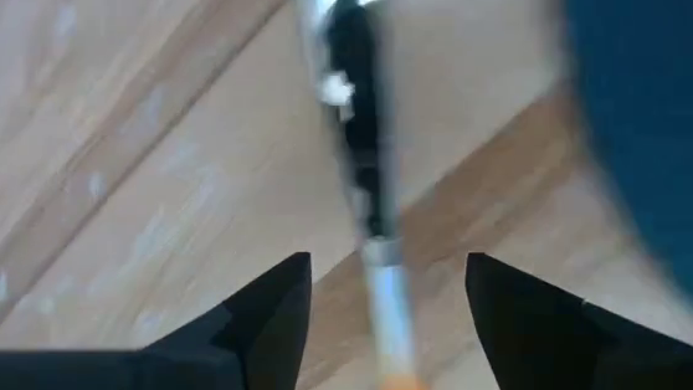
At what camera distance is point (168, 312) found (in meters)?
0.162

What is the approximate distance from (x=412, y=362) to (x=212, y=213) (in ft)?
0.312

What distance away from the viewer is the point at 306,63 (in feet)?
0.404

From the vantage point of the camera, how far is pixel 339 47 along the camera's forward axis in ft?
0.393

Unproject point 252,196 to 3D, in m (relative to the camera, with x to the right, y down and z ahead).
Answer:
(-0.032, 0.001, 0.140)

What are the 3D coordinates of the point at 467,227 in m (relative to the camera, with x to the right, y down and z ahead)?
(0.041, 0.011, 0.135)

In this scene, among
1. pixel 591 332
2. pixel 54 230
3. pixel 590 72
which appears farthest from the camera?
pixel 54 230

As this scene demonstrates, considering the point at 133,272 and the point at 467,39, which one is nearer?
the point at 467,39

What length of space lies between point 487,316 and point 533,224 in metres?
0.053

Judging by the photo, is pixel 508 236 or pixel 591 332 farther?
pixel 508 236

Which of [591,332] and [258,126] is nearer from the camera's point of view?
[591,332]

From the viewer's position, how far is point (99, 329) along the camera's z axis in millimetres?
170

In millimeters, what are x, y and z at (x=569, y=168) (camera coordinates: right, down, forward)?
(70, -8, 124)

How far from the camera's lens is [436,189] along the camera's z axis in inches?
5.19

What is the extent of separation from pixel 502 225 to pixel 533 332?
0.065m

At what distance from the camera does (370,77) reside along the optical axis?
12.2 centimetres

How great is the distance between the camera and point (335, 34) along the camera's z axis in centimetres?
11.9

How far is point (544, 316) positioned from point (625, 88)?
3.26 inches

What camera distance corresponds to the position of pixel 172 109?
0.438 ft

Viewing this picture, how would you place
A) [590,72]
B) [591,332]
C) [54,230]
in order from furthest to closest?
1. [54,230]
2. [590,72]
3. [591,332]

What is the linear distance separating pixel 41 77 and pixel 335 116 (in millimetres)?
99

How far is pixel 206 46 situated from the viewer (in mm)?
125
